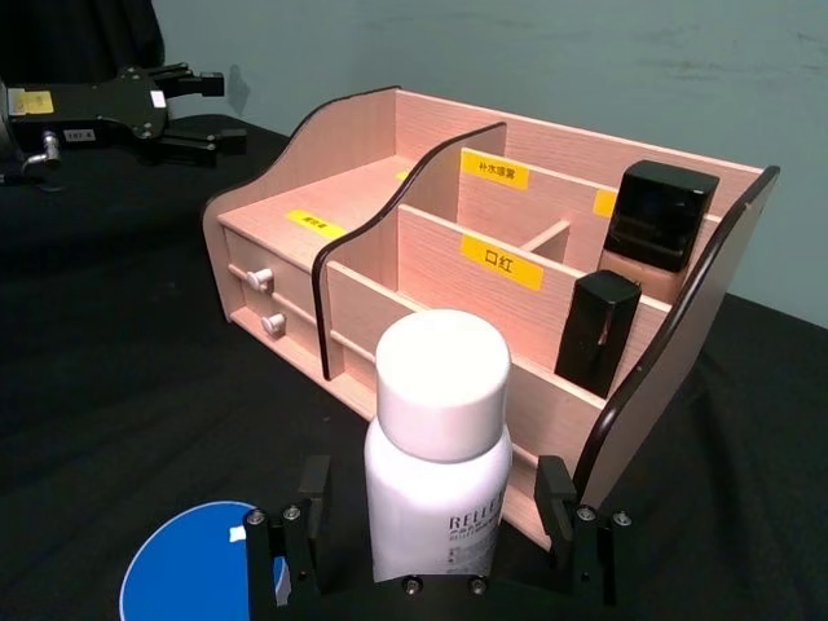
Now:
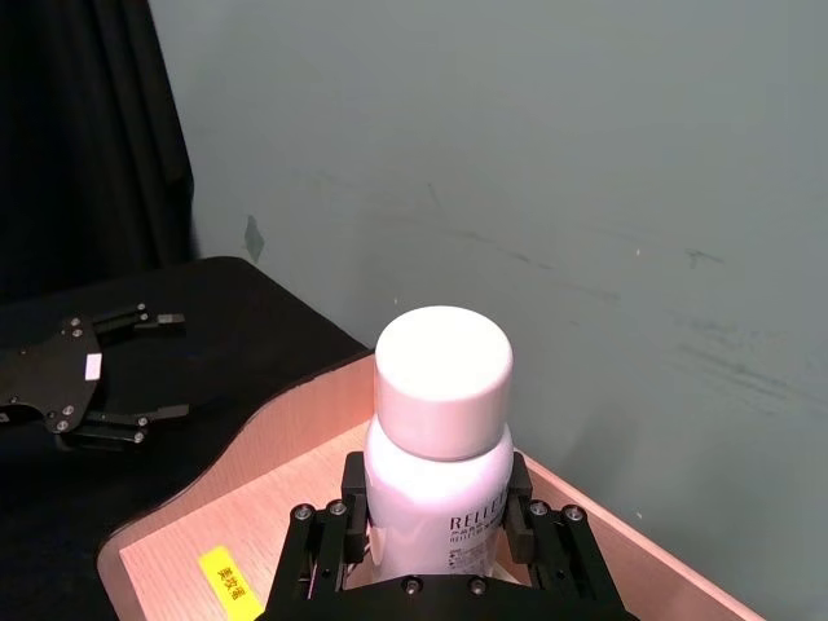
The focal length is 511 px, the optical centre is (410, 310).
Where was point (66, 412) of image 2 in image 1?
[147, 126]
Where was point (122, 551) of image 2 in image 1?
[220, 216]
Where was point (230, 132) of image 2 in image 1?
out of view
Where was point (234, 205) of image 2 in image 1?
[214, 59]
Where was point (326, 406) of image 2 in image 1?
[361, 130]
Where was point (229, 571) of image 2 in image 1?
[310, 218]
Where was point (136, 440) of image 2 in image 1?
[209, 148]
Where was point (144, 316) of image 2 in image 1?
[188, 71]
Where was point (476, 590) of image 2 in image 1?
on the gripper
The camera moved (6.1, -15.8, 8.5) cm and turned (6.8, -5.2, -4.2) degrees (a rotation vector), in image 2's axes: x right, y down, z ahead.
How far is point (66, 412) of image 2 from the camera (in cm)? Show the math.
Same point in image 1: (147, 126)
Lens distortion: small
With the camera's turn undone = (147, 126) rotated by (-6.8, 5.2, 4.2) degrees = (222, 182)
Disparity in y = 182 - 412 = -230 px
Pixels from centre = 182 - 310 = -128 px
Depth = (focal length * move down - pixels from centre * move ahead) / disparity = (511 * (-15.8) - (-128) * 8.5) / (-230) = (-8073.8 - (-1088)) / (-230) = -6985.8 / (-230) = 30.4 cm
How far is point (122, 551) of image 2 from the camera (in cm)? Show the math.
Same point in image 1: (220, 216)
Lens distortion: small
With the camera's turn undone = (220, 216) rotated by (-6.8, 5.2, 4.2) degrees = (279, 268)
Disparity in y = 268 - 551 = -283 px
Pixels from centre = 268 - 310 = -42 px
Depth = (focal length * move down - pixels from centre * move ahead) / disparity = (511 * (-15.8) - (-42) * 8.5) / (-283) = (-8073.8 - (-357)) / (-283) = -7716.8 / (-283) = 27.3 cm
